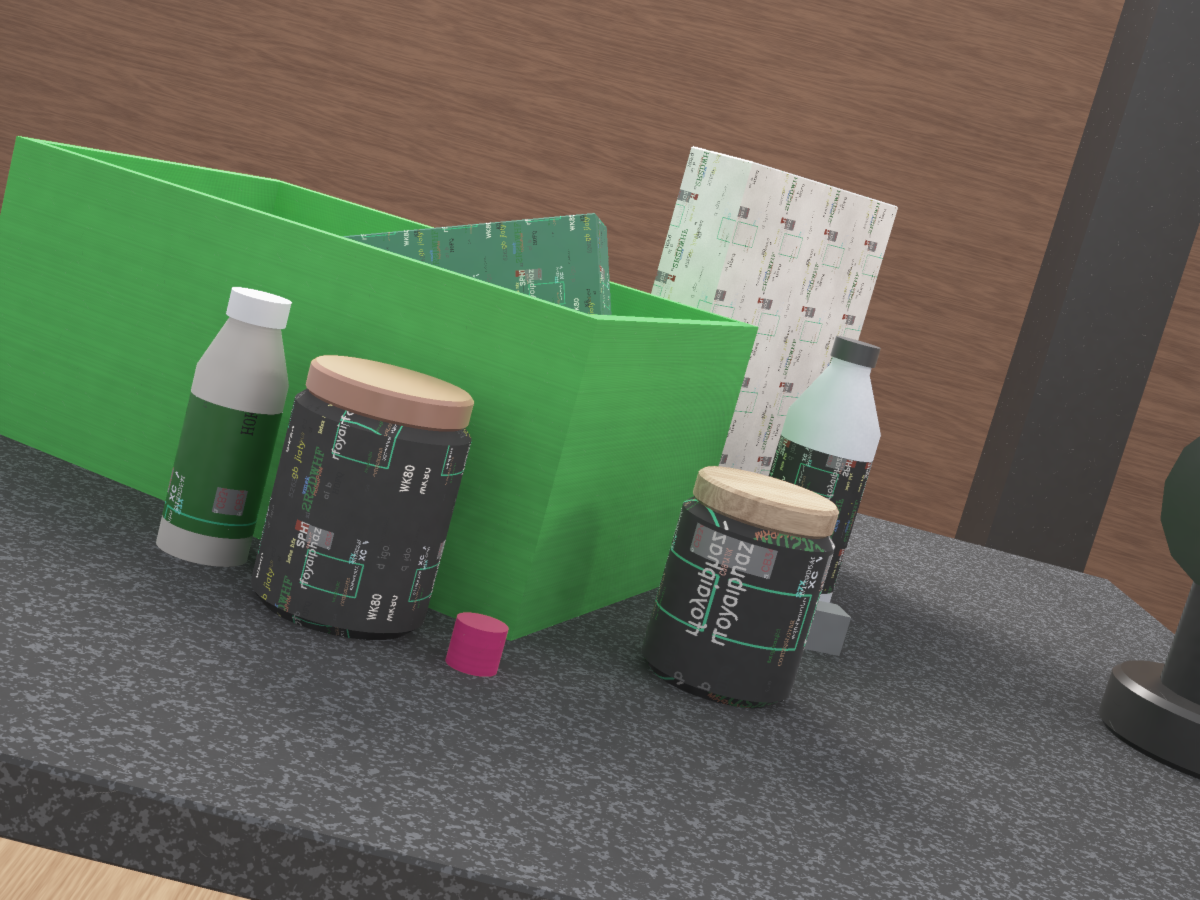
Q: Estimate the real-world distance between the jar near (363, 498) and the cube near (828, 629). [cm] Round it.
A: It comes to 34 cm.
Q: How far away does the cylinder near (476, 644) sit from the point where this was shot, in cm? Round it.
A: I'd estimate 76 cm.
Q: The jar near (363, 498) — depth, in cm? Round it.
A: The depth is 75 cm.
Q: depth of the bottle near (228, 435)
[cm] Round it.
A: It's about 81 cm away.
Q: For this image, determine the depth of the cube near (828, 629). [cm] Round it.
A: Approximately 97 cm.
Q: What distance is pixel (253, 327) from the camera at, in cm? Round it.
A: Pixel (253, 327) sits about 81 cm away.
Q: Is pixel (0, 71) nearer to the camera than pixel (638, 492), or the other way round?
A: Pixel (638, 492), I think.
